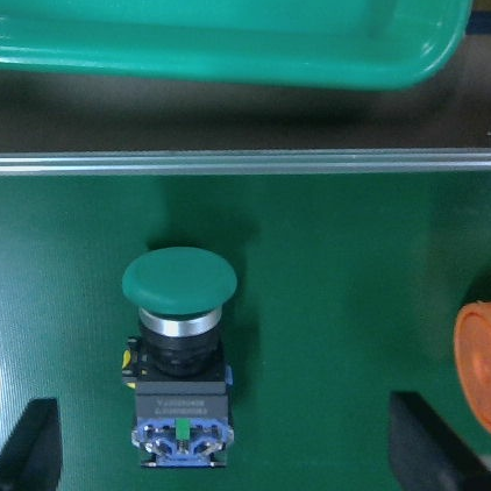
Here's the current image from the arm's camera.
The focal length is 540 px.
**whats the distance to the green button near x=176, y=280 from the gripper fingers
Answer in cm. Round it. Reply in plain English.**
5 centimeters away.

